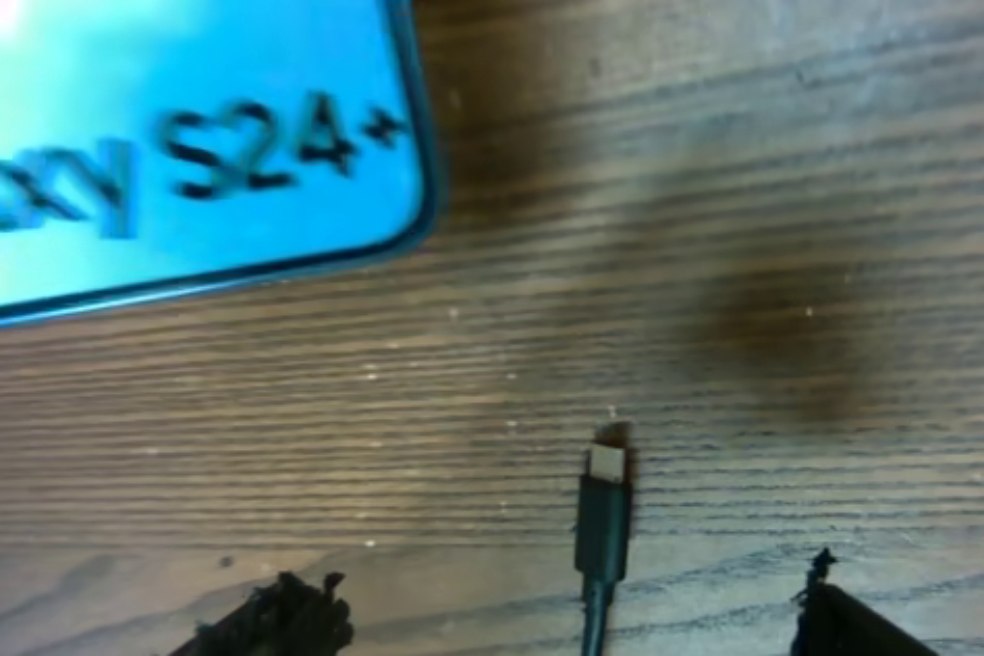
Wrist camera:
Q: how much left or right till im lined up with the phone
Give it in cm. Return JSON. Count right as positive.
A: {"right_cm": -4.1}
Q: Please tell me the depth of the phone as seen from the camera. Give it in cm. Return JSON.
A: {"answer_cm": 6.8}
Q: In the hand cam, gripper up or down to aim squarely at the phone? Return JSON.
A: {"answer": "up"}
